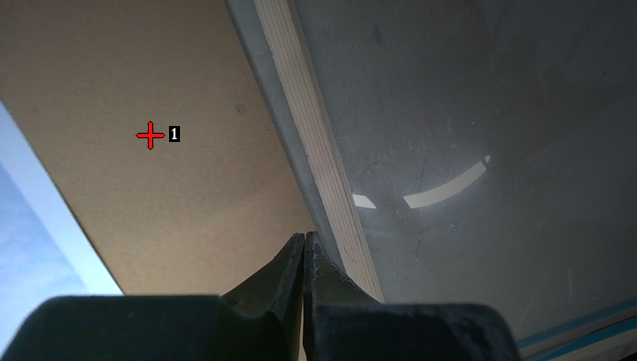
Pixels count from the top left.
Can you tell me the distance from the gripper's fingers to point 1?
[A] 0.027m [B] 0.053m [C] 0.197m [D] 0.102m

D

